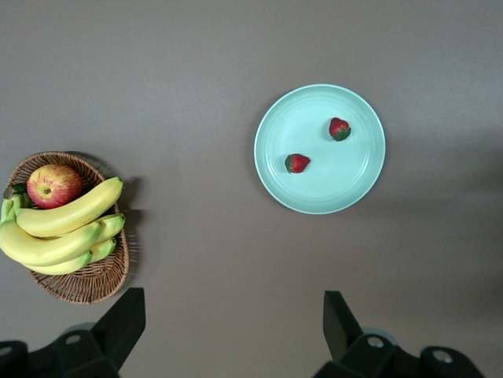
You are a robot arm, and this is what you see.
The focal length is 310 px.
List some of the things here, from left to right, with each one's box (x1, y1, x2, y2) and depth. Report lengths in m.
- yellow banana: [0, 201, 102, 266], 0.462 m
- yellow banana: [0, 198, 13, 224], 0.487 m
- brown wicker basket: [7, 151, 130, 304], 0.564 m
- yellow banana: [16, 177, 123, 237], 0.459 m
- yellow banana: [24, 251, 93, 276], 0.481 m
- red apple: [27, 164, 83, 209], 0.467 m
- yellow banana: [90, 237, 116, 263], 0.503 m
- yellow banana: [97, 213, 125, 243], 0.487 m
- turquoise plate: [254, 84, 385, 214], 0.488 m
- red strawberry: [285, 154, 310, 173], 0.466 m
- red strawberry: [329, 117, 351, 141], 0.451 m

